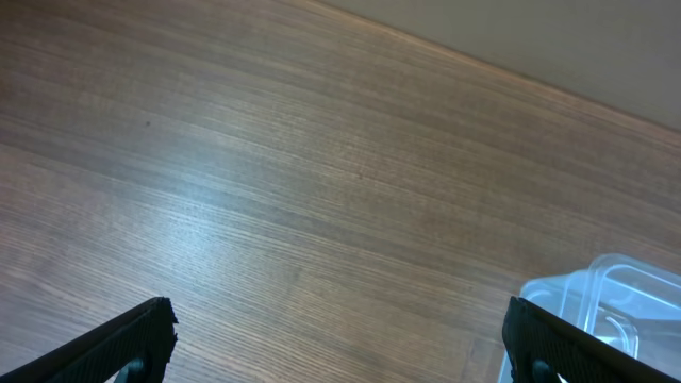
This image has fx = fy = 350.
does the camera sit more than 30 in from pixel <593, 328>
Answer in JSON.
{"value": false}
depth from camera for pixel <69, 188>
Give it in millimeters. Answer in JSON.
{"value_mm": 317}
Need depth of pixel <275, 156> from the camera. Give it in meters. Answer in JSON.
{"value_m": 0.339}
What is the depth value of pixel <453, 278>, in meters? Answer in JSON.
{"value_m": 0.317}
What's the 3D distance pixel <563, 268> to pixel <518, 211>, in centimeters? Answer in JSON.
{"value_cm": 6.7}
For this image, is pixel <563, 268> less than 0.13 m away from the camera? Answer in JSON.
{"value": false}
